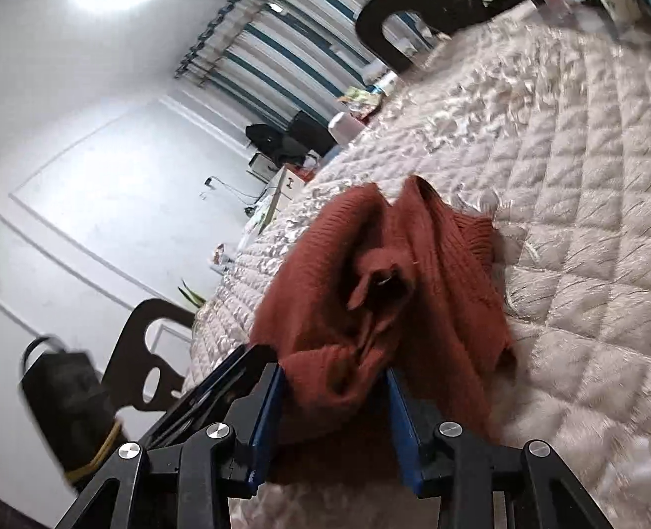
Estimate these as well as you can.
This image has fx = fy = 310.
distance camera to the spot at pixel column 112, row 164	1.954m
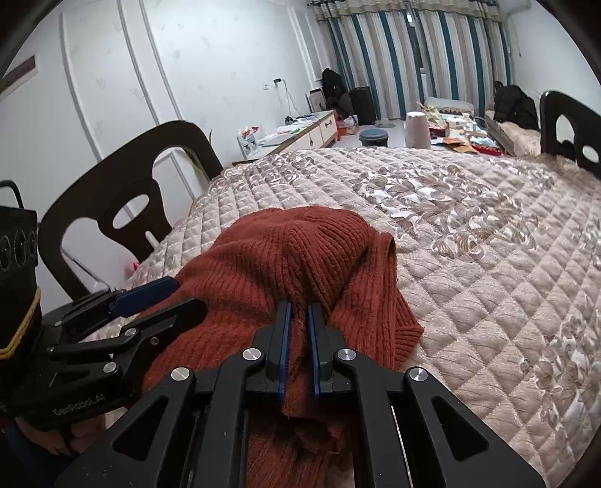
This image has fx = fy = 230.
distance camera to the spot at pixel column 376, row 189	0.277m
